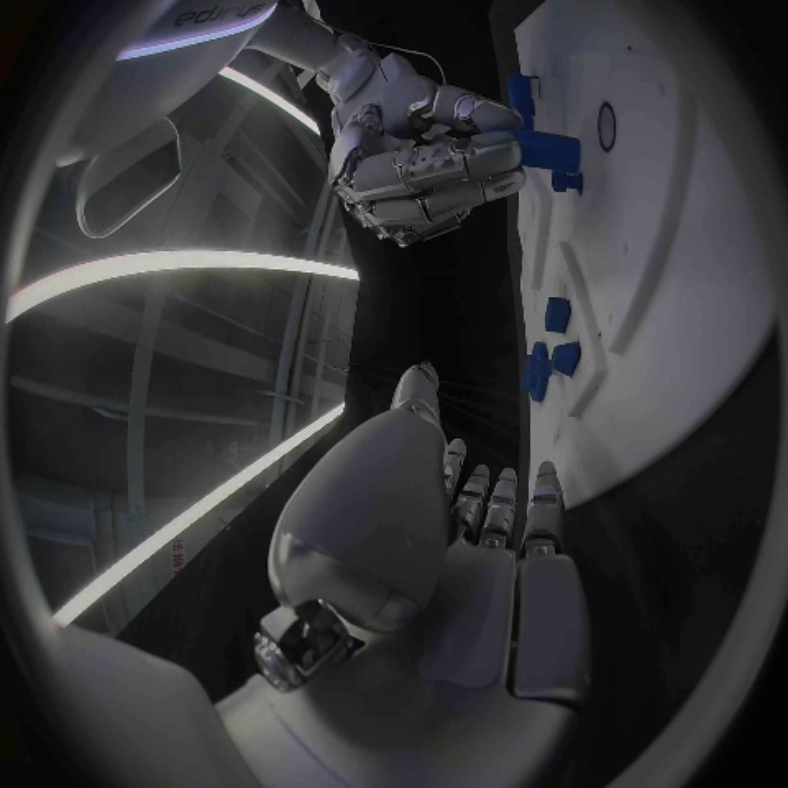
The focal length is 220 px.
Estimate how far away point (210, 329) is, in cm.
156.5
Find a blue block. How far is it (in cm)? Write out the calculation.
Location: (565, 357)
Endpoints: (560, 373), (570, 343)
Size in the image = sqrt((570 - 560)^2 + (373 - 343)^2) = 32 px
Physical size: about 1.6 cm
Depth = focal length * physical size / size in the image = 220 * 1.6 / 32 = 11.0 cm
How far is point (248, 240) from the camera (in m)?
1.906
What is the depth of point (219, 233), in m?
1.598
